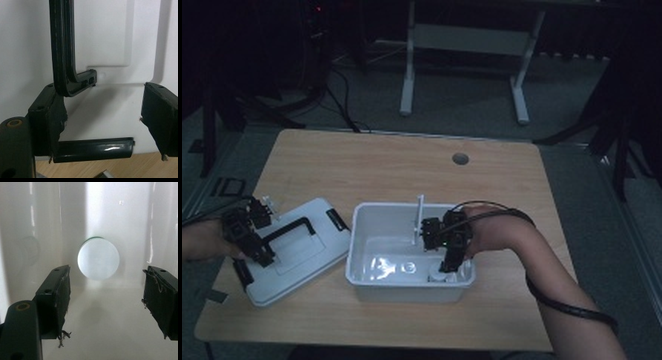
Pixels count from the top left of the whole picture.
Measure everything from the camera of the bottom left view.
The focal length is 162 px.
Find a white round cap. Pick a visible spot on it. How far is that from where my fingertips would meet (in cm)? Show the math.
Where the fingertips would meet: pixel (104, 280), depth ≈ 11.2 cm
White round cap: pixel (98, 257), depth ≈ 15.0 cm
Forward = object depth - fingertip depth = 15.0 - 11.2 = 3.8 cm
Right of the fingertips ≈ -0.2 cm
Down from the fingertips ≈ -1.8 cm
Distance = √(forward² + right² + down²) = √(3.8² + (-0.2)² + (-1.8)²) = 4.2 cm
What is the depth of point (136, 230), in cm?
20.1
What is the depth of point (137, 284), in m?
0.220
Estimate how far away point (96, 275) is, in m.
0.154
